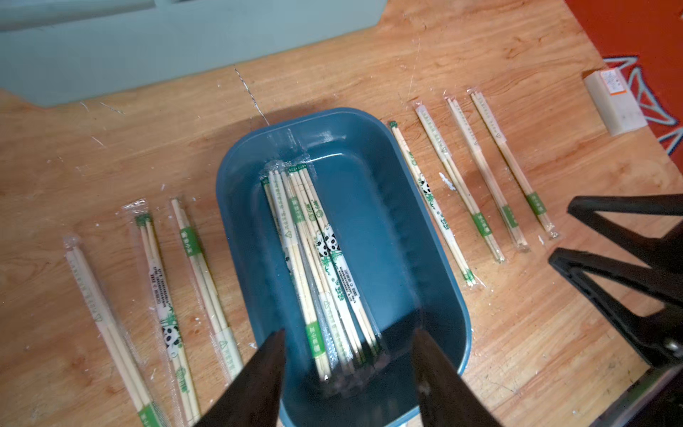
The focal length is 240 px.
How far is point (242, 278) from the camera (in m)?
0.180
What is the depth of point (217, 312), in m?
0.226
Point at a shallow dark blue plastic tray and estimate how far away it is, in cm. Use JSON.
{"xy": [375, 209], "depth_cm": 27.2}
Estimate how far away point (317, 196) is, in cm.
26.3
